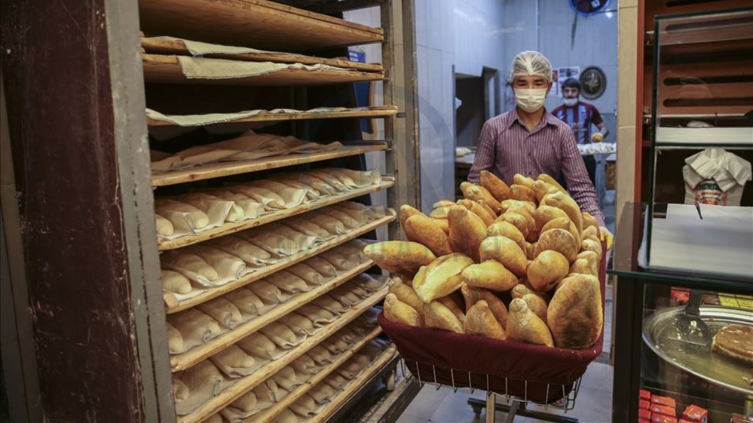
[INFO] the surface at <27, 34> compared to the crusty bread roll at <576, 313>, nearer: The crusty bread roll at <576, 313>
[INFO] farther of the pile of bread at <499, 264> and the dough on tray at <222, 311>: The dough on tray
[INFO] farther from camera (the surface at <167, 139> vs the surface at <743, 276>): The surface at <167, 139>
[INFO] the surface at <12, 93> depth (from camera): 2.5 meters
[INFO] line length the pile of bread at <499, 264> to the dough on tray at <222, 311>: 1.2 meters
[INFO] straight-line distance the crusty bread roll at <576, 313> to the surface at <27, 34>: 1.8 meters
[INFO] the surface at <743, 276>–the surface at <167, 139> distance: 2.3 meters
